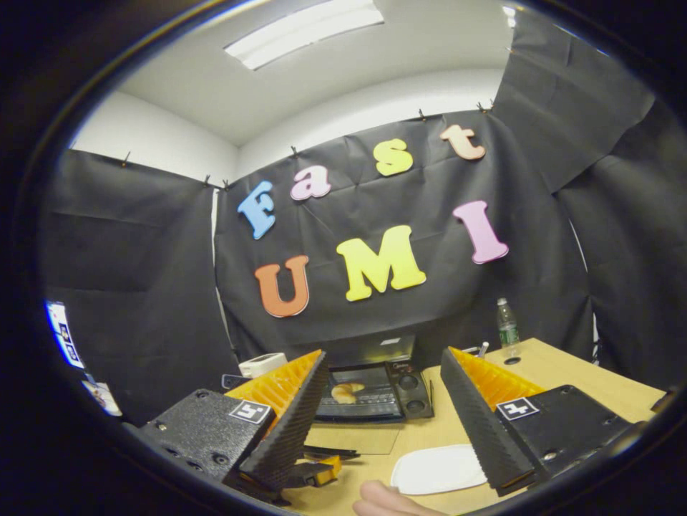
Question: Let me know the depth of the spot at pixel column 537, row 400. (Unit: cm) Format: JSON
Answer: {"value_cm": 5.2}

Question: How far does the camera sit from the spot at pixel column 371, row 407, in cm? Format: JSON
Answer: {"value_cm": 42.8}

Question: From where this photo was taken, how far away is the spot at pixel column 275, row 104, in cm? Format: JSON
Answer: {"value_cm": 182.7}

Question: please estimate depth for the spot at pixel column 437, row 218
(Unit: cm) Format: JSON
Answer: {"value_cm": 92.1}

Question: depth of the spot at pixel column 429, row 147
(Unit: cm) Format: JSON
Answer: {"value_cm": 102.0}

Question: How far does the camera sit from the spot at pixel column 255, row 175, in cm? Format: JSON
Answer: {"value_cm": 138.0}

